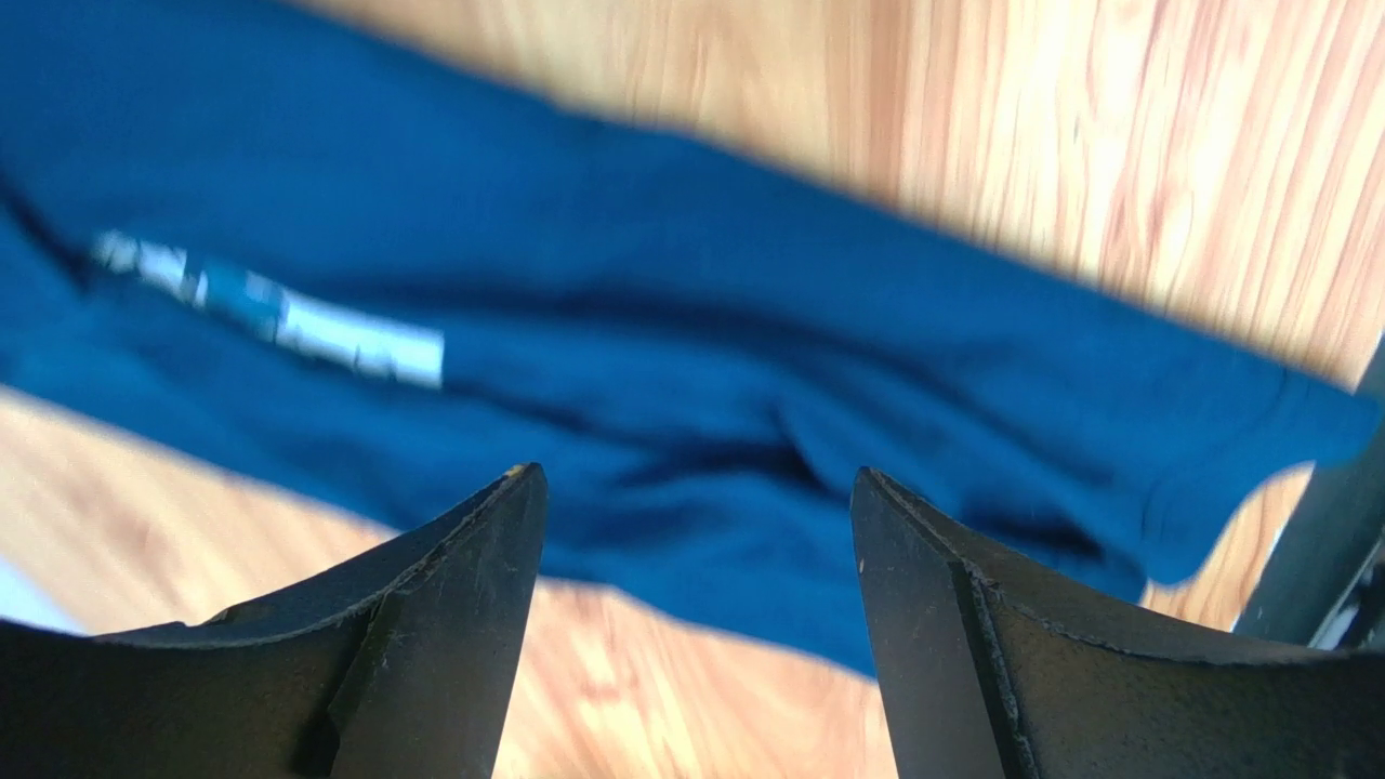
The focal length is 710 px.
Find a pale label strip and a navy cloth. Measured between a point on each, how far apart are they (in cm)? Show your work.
Pale label strip: at (276, 312), depth ≈ 26.3 cm
Navy cloth: at (650, 358), depth ≈ 23.5 cm
Offset in the image plane ≈ 14.5 cm
Depth offset = 26.3 − 23.5 = 2.8 cm
Straight-line distance = √(offset in the image plane² + depth offset²) = √(14.5² + 2.8²) = 14.8 cm
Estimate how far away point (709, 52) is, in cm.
17.4
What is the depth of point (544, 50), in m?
0.183
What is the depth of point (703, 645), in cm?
34.3
